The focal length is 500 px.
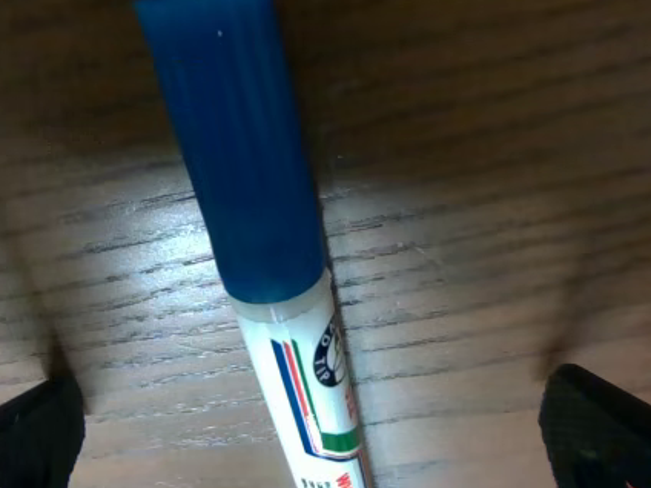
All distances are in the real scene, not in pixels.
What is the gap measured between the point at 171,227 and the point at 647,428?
0.073m

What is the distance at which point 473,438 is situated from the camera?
113mm

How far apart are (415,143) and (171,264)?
1.66 inches

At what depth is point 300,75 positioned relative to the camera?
6.4cm

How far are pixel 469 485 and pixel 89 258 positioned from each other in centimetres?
10.4

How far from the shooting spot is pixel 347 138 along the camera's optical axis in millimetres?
69

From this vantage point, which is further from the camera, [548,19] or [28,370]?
[28,370]

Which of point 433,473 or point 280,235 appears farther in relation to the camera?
point 433,473

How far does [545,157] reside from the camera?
0.242ft

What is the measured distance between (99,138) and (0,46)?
1.6cm

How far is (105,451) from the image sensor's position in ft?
0.348

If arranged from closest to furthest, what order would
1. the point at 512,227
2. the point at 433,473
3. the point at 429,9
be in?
the point at 429,9
the point at 512,227
the point at 433,473

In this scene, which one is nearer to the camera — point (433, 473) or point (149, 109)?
point (149, 109)

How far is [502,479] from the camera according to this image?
12.4 cm

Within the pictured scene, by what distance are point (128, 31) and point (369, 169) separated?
0.120 ft

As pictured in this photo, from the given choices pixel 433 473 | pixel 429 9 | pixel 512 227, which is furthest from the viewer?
pixel 433 473

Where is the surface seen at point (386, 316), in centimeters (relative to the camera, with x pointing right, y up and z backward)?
(1.1, -1.3, -9.0)

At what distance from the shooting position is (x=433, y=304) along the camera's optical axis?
89mm

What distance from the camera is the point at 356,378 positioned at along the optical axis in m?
0.098

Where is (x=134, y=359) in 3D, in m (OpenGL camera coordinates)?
(-0.035, -0.021, -0.091)

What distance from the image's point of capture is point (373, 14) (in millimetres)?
60

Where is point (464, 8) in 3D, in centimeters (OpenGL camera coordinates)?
(1.7, 2.9, -6.1)
